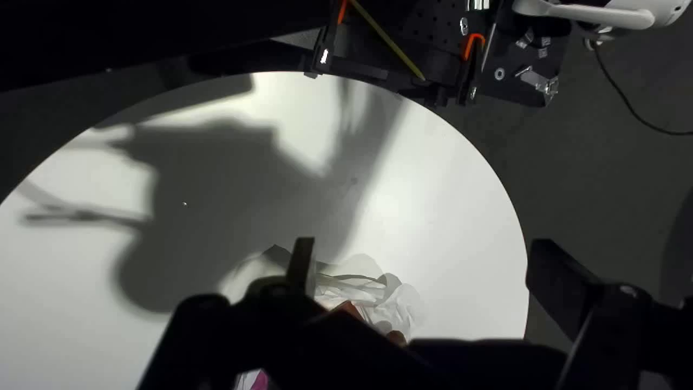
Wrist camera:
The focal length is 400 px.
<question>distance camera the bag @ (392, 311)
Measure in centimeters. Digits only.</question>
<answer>66.0</answer>
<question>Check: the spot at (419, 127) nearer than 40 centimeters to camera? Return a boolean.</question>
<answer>False</answer>
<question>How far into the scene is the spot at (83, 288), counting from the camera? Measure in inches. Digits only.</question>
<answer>22.0</answer>
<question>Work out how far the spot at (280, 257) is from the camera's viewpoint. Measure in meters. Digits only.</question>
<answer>0.641</answer>
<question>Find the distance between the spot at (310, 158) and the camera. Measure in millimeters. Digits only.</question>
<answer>615</answer>
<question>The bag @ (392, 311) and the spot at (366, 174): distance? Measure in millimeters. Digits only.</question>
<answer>231</answer>
